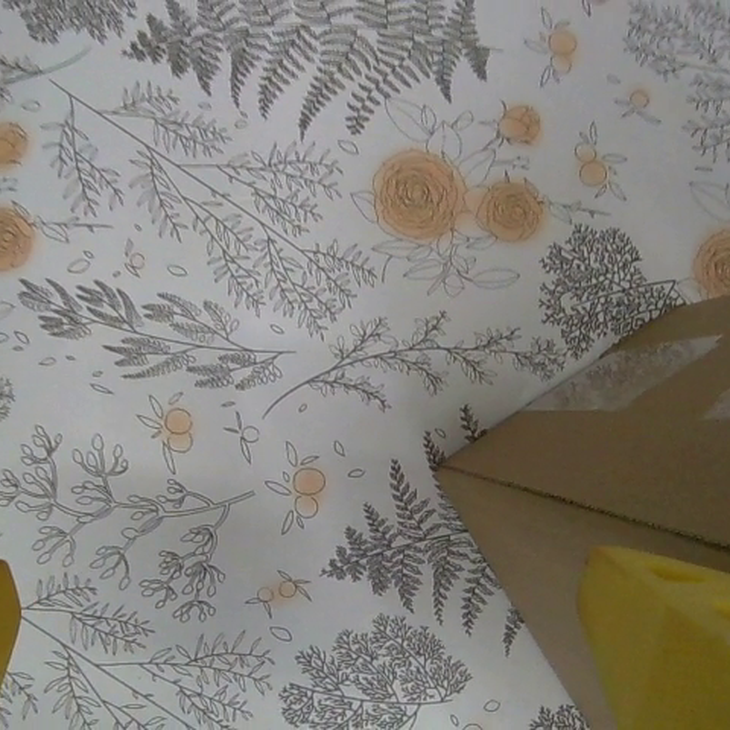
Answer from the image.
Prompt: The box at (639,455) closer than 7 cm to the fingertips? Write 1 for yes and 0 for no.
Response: 0

